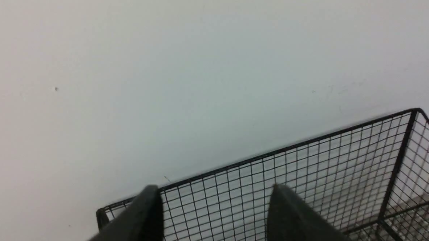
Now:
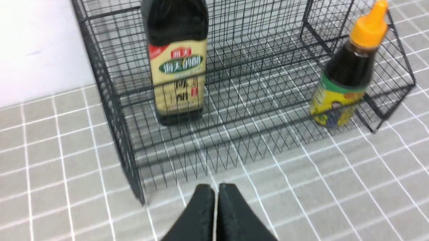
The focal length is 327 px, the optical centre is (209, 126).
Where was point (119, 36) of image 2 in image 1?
out of view
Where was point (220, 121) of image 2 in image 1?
out of view
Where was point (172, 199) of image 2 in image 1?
out of view
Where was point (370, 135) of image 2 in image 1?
out of view
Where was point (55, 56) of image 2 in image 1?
out of view
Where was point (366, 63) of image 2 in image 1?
out of view
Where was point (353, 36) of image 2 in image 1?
out of view
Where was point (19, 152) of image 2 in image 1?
out of view
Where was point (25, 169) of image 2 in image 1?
out of view
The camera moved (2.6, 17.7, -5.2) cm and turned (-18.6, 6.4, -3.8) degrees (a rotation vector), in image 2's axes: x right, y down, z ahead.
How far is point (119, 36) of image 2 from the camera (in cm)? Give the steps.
In image 1: out of view, so can't triangulate
Depth ≈ 51.2 cm
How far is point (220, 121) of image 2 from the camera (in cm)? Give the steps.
In image 1: out of view, so can't triangulate
Depth ≈ 51.1 cm
